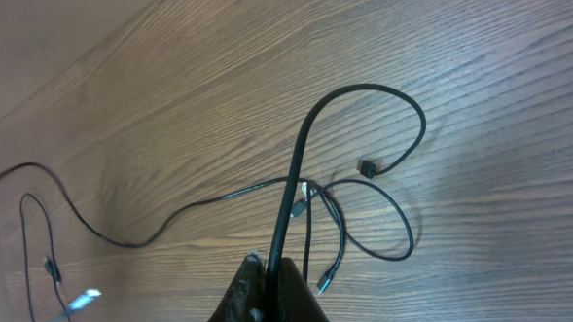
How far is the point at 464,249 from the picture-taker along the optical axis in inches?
11.98

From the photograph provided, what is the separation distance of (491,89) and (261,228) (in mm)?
292

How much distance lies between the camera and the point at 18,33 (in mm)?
477

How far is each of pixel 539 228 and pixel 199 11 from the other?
1.520 ft

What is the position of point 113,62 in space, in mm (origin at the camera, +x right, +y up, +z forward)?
(-303, 172, 536)

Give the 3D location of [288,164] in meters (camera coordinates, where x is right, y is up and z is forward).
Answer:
(0.002, -0.005, 0.387)

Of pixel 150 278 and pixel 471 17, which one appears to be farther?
pixel 150 278

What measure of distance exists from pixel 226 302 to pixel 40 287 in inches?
34.75

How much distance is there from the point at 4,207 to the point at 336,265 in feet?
2.873

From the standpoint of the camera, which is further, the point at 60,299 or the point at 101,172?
the point at 60,299

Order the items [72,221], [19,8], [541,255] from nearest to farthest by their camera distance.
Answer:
[541,255] < [19,8] < [72,221]

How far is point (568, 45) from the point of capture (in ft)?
0.858

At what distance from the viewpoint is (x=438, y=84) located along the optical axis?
30.6 centimetres

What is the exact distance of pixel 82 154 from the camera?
0.595 m

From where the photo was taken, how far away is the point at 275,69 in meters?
0.387

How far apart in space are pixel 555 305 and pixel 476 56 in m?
0.225

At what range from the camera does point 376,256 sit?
1.125 feet

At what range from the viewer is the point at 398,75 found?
322 millimetres

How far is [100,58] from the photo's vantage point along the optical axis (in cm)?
55.1

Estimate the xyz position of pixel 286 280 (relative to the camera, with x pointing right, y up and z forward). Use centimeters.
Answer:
(0.0, -2.9, 7.7)

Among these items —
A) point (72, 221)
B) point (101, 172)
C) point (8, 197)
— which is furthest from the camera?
point (8, 197)

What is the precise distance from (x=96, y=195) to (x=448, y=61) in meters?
0.603

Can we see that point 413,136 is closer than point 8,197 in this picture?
Yes
